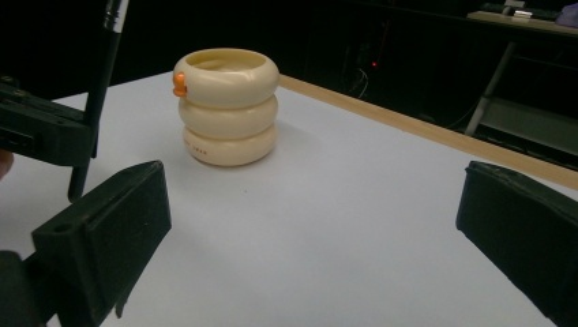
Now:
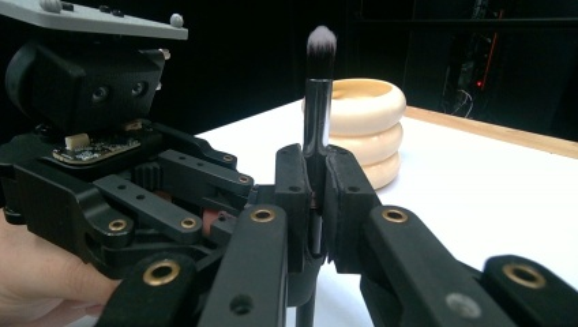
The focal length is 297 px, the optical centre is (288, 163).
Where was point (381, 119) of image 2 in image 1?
[252, 93]
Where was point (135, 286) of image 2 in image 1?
on the gripper
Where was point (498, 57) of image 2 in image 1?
[389, 42]
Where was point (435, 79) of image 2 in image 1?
[336, 56]
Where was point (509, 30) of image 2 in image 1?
[394, 18]
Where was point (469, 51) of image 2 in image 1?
[367, 32]
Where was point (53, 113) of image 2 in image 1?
out of view
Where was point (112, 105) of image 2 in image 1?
out of view
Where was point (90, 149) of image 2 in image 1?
out of view
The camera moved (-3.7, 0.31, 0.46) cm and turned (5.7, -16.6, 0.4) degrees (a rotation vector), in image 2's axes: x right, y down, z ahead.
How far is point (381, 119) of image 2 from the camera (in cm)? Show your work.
Same point in image 1: (252, 93)
Lens distortion: small
Corrected for the turn = (252, 93) rotated by (-5.7, 16.6, -0.4) degrees = (338, 123)
Parallax in x = 338 − 381 = -43 px
Pixels from centre = 338 − 288 = 50 px
Depth = (focal length × move right − pixels from centre × move ahead) / parallax = (297 × (-3.7) − 50 × 0.46) / (-43) = (-1098.9 − 23) / (-43) = -1121.9 / (-43) = 26.1 cm
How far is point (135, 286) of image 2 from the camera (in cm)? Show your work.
Same point in image 1: it moves with the camera, so can't triangulate
Estimated depth ≈ 5.1 cm
